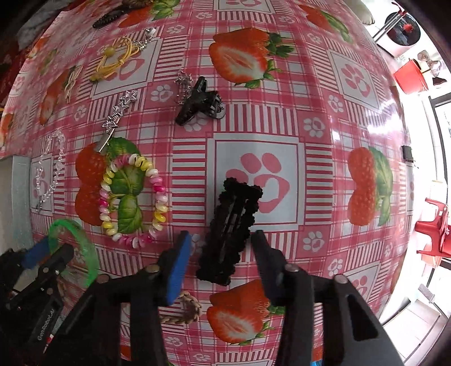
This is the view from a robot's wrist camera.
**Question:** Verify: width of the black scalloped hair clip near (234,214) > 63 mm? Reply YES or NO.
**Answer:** NO.

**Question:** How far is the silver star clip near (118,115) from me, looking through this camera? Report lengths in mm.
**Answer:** Looks like 116 mm.

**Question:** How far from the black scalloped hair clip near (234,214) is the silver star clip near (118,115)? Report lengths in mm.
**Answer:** Around 123 mm.

